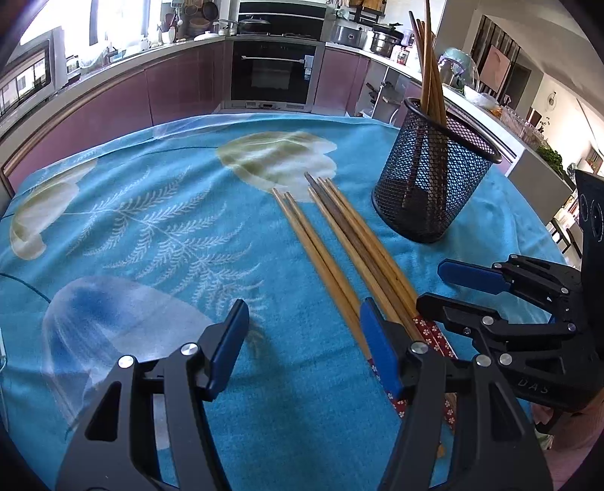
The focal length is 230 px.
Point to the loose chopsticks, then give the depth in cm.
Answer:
(352, 250), 16.0 cm

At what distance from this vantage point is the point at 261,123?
251 mm

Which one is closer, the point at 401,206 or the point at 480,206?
the point at 401,206

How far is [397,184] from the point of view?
170 millimetres

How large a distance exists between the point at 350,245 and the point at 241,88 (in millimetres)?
2327

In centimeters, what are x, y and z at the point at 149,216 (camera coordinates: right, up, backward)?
(-12.2, 2.2, -15.3)

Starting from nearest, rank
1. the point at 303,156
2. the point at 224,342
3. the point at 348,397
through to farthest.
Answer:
1. the point at 224,342
2. the point at 348,397
3. the point at 303,156

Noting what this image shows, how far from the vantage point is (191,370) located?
63mm

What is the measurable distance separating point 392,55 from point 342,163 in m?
1.900

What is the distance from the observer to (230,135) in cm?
23.4

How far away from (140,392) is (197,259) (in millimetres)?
97

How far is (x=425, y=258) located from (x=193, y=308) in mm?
172

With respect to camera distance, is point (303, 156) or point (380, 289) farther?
point (303, 156)

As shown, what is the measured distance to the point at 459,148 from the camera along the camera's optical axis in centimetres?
11.4

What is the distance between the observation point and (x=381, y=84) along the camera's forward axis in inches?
51.16

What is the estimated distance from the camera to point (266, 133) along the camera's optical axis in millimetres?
246

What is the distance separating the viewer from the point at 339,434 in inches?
3.49

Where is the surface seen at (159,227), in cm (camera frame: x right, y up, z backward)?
(-10.6, 1.2, -14.7)
